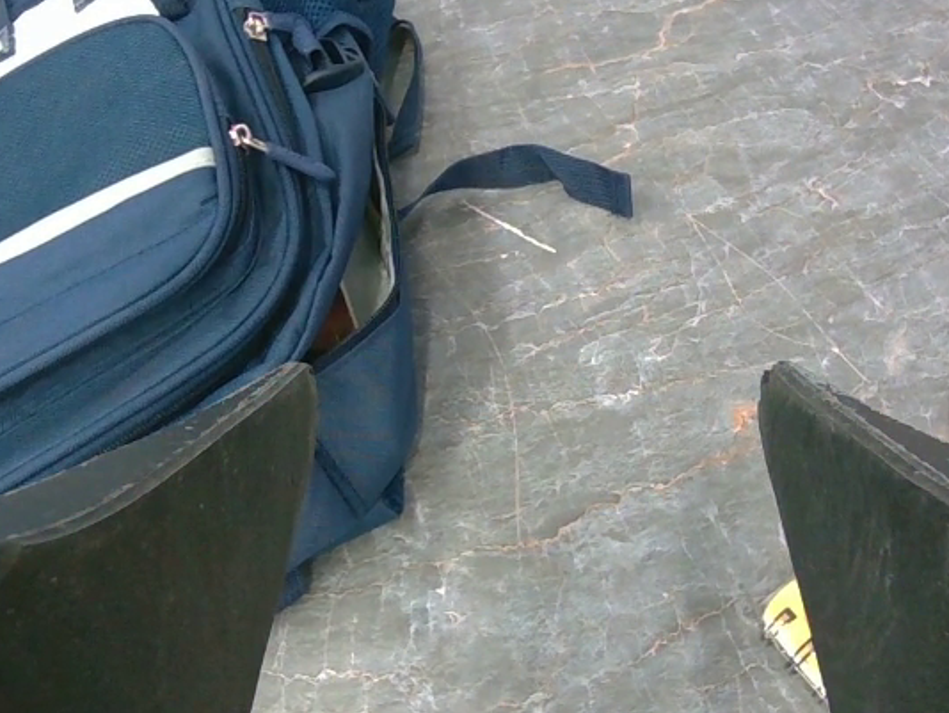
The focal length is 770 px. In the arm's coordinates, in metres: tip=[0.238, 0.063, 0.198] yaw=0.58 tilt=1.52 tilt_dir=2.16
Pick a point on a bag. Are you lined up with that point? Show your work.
Bag: pixel (102, 128)
Where the gripper would land, going straight down: (614, 619)
Offset right in the picture ~ -0.189 m
Offset up in the picture ~ 0.162 m
Picture right, in the arm's axes = (cos(yaw), sin(yaw)) = (cos(0.58), sin(0.58)) = (0.836, 0.548)
Picture up, in the arm's axes = (-sin(yaw), cos(yaw)) = (-0.548, 0.836)
Move = offset right * picture right + offset up * picture up = -0.189 * (0.836, 0.548) + 0.162 * (-0.548, 0.836) = (-0.247, 0.032) m
New position = tip + move = (0.238, 0.063) + (-0.247, 0.032) = (-0.009, 0.095) m
Distance to move = sqrt((-0.247)**2 + 0.032**2) = 0.249 m
Lined up (within 0.02 m)? 0.249 >= 0.02, so no
